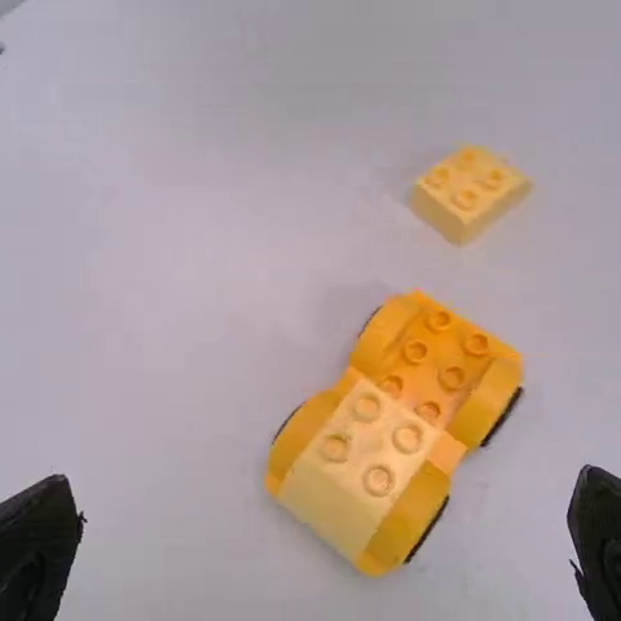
required jaw opening for the yellow block = 44 millimeters
the yellow toy car overall length = 95 millimeters
gripper opening for the yellow toy car = 52 millimeters
closer to viewer the yellow toy car vs the yellow block = the yellow toy car
